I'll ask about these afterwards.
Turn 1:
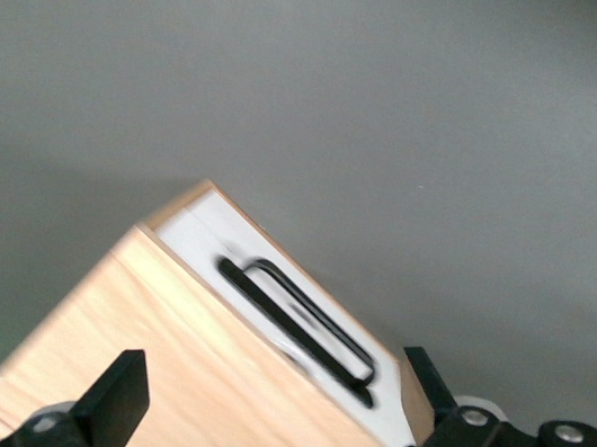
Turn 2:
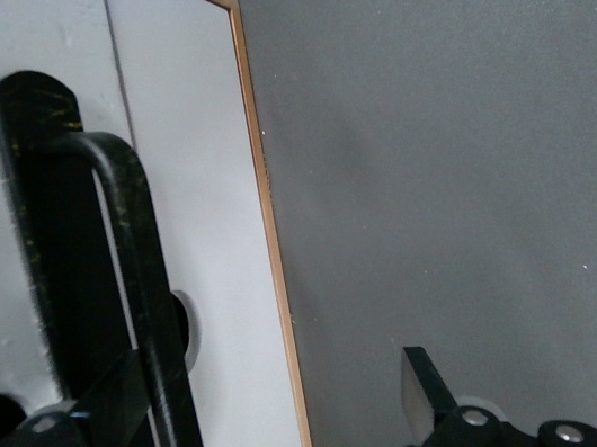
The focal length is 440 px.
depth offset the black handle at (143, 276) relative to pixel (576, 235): -99 millimetres
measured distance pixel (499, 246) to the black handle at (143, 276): 195 millimetres
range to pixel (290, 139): 275 millimetres
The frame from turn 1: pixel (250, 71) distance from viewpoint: 497 millimetres
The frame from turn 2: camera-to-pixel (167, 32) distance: 200 millimetres
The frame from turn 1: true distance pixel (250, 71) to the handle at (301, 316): 280 millimetres
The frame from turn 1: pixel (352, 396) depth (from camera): 404 millimetres
